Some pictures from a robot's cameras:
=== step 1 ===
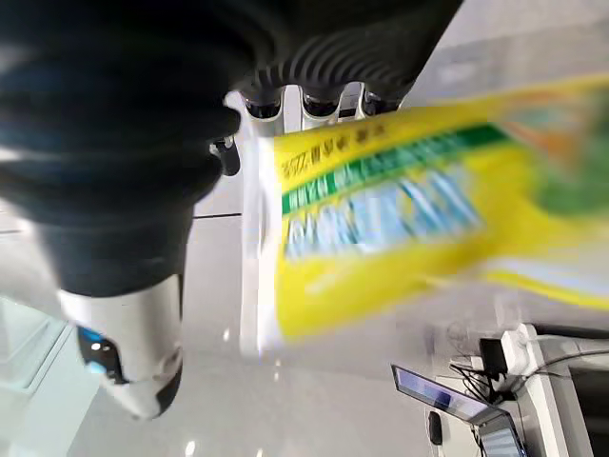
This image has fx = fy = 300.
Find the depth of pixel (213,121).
Pixel (213,121) appears at a camera distance of 6.1 cm.
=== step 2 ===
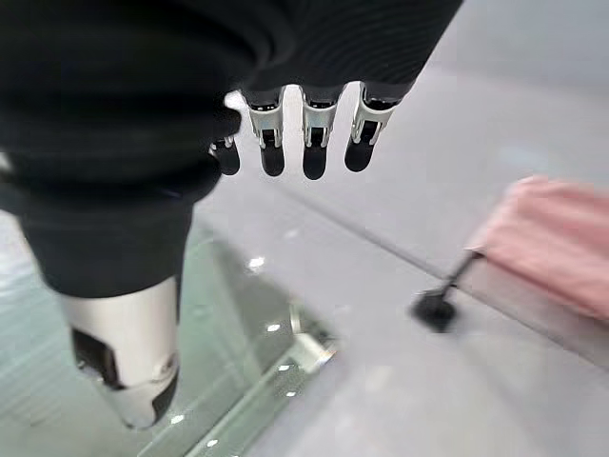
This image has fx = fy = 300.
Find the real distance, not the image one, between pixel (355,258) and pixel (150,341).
Going straight from pixel (355,258) to pixel (150,341) covers 56.3 cm.
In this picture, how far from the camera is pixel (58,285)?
Pixel (58,285) has a depth from the camera of 6.0 cm.
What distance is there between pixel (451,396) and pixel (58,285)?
A straight line from pixel (451,396) to pixel (58,285) would be 49.8 cm long.
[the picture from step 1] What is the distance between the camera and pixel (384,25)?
Pixel (384,25) appears at a camera distance of 6.2 cm.
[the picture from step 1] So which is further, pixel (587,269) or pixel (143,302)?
As for pixel (587,269) and pixel (143,302), the farther away is pixel (587,269).
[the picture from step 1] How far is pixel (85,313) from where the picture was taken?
The z-distance from the camera to pixel (85,313) is 6.9 cm.
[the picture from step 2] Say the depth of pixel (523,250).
The estimated depth of pixel (523,250) from the camera is 51.8 cm.
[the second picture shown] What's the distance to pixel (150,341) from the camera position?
The camera is separated from pixel (150,341) by 7.6 cm.
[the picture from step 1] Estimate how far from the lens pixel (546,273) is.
From where the picture was taken, pixel (546,273) is about 9.9 cm away.
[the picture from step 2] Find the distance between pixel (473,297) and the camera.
The range from the camera to pixel (473,297) is 52.6 cm.
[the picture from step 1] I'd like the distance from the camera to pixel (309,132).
The distance between the lens and pixel (309,132) is 11.5 cm.
